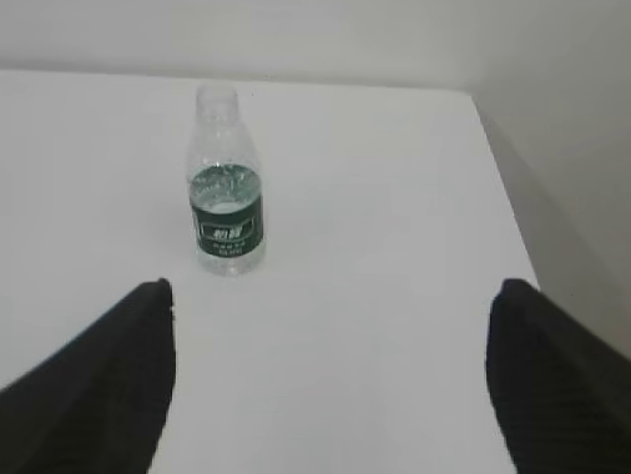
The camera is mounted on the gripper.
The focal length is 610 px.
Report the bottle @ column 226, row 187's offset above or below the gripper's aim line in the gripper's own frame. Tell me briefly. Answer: Shift 13.1cm down.
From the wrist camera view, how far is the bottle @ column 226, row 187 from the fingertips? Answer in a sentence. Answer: Right now, the bottle @ column 226, row 187 is 35.7cm from the gripper tips.
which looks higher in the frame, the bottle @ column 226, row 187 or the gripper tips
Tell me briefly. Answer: In the frame, the bottle @ column 226, row 187 appears higher than the gripper tips.
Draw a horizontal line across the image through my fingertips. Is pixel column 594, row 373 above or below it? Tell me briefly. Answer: In the image, pixel column 594, row 373 is below the fingertips.
